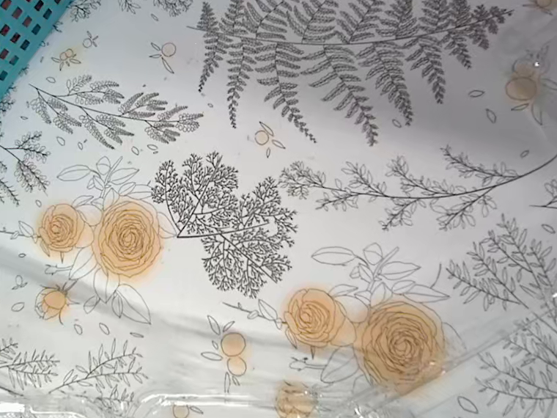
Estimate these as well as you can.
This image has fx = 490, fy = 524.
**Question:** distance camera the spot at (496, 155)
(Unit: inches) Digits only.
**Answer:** 10.4

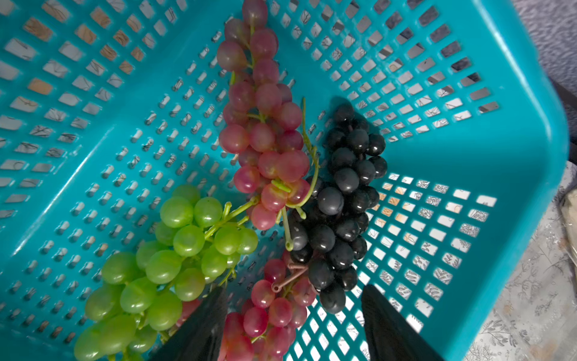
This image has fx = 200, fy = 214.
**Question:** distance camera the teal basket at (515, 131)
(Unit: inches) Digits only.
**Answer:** 4.7

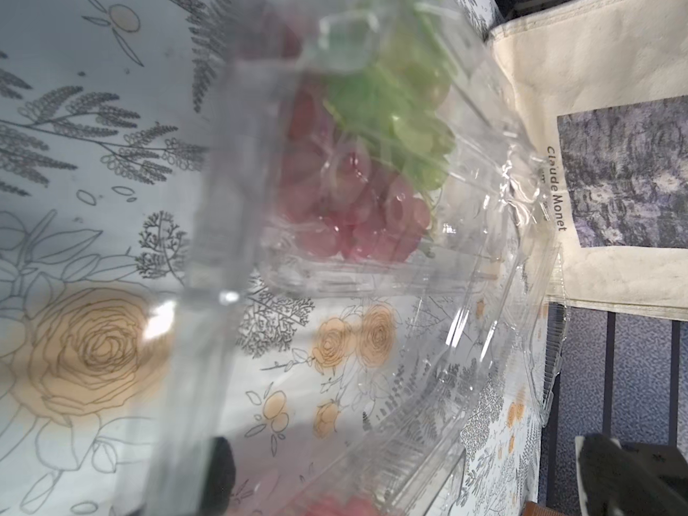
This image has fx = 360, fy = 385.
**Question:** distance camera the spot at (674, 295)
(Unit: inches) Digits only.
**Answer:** 14.4

